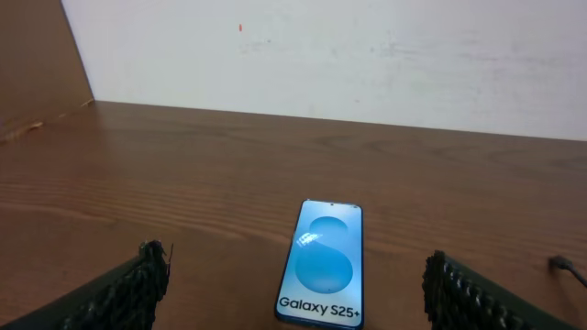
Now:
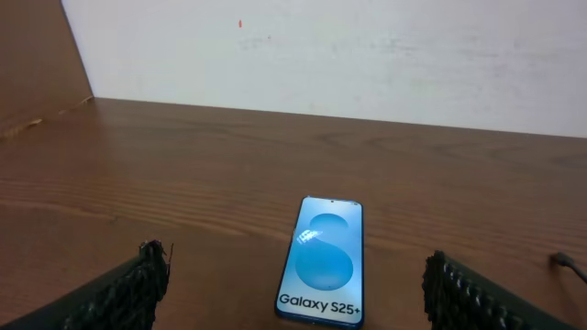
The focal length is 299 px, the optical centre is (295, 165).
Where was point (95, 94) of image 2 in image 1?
[96, 97]
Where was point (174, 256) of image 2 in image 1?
[174, 256]
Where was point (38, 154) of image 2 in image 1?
[39, 157]
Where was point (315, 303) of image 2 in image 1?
[315, 306]
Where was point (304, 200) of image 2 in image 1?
[304, 203]
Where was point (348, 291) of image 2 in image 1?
[347, 295]
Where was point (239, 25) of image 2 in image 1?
[240, 28]
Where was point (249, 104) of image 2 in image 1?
[248, 107]
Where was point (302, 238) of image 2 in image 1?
[302, 241]
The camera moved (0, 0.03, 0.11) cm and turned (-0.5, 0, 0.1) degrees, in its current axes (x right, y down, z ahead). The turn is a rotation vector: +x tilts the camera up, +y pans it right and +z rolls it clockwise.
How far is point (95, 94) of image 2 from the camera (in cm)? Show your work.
Same point in image 1: (96, 97)
Lens distortion: small
Without the rotation = (96, 97) rotated by (0.5, 0, -0.1) degrees = (95, 95)
Parallax in y = 95 − 94 = 1 px, too small to triangulate
Depth ≈ 65.6 cm
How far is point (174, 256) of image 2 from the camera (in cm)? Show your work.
Same point in image 1: (174, 256)
Lens distortion: small
Without the rotation = (174, 256) rotated by (0.5, 0, -0.1) degrees = (174, 253)
Parallax in y = 253 − 256 = -3 px, too small to triangulate
Depth ≈ 29.6 cm
